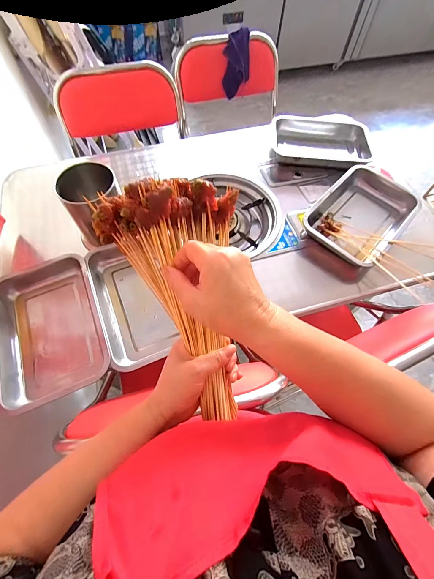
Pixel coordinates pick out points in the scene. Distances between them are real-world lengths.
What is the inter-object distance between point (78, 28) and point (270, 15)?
4.576 ft

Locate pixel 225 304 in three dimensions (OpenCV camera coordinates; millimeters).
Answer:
(8, 14, 245)

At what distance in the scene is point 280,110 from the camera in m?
2.147

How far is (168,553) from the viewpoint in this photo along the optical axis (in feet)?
0.533

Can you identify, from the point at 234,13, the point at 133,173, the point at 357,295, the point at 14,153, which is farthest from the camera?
the point at 234,13

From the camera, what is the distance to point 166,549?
165 mm

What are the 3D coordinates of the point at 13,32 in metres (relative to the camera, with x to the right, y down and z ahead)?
(-0.783, -0.988, 1.057)

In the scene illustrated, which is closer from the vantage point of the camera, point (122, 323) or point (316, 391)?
point (316, 391)

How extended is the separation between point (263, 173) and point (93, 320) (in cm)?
66.1

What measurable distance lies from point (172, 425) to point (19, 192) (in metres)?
0.856

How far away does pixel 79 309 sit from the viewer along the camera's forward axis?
63.5 centimetres

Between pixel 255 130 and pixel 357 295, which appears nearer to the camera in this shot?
pixel 357 295

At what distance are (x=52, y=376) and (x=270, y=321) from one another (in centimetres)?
53.4

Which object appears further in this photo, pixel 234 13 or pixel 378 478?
pixel 234 13

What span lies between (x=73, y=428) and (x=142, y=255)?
0.364 metres

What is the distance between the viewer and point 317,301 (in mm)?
720

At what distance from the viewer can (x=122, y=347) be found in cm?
59.4

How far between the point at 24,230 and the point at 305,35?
2.459m

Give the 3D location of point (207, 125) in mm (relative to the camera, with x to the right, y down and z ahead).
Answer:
(-70, -1209, 2022)

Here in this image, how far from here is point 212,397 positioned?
32.3cm

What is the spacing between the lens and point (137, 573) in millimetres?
155

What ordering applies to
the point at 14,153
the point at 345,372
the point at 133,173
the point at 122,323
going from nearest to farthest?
the point at 345,372 → the point at 122,323 → the point at 133,173 → the point at 14,153

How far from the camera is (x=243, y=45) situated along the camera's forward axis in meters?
0.991
